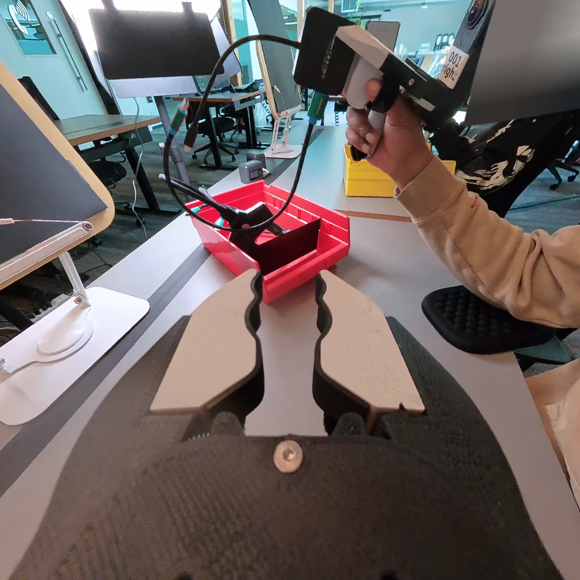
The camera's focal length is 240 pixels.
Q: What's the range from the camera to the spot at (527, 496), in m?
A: The camera is 0.241 metres from the spot at (527, 496).
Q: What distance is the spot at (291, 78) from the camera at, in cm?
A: Its depth is about 103.1 centimetres.
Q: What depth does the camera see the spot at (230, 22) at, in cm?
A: Approximately 406.6 centimetres.
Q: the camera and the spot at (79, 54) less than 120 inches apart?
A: No
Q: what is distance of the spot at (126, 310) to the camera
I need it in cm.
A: 43.8 centimetres.
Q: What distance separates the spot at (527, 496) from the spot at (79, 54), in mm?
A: About 6217 millimetres, straight-line.
